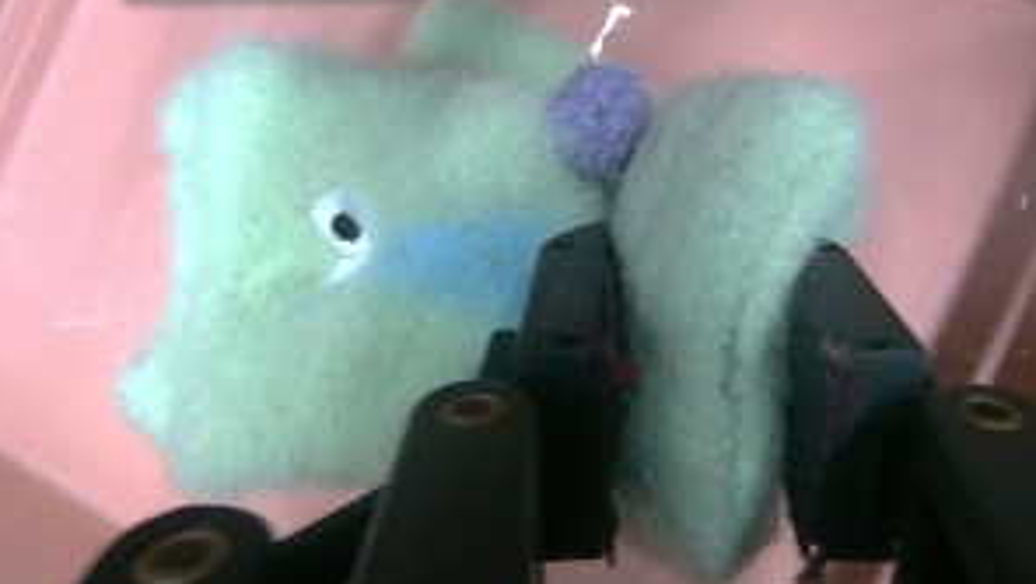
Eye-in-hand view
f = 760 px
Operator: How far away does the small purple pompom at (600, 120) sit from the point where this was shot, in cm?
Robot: 9
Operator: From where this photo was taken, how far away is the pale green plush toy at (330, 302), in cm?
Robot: 10
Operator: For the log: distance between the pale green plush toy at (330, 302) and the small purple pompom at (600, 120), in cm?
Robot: 4
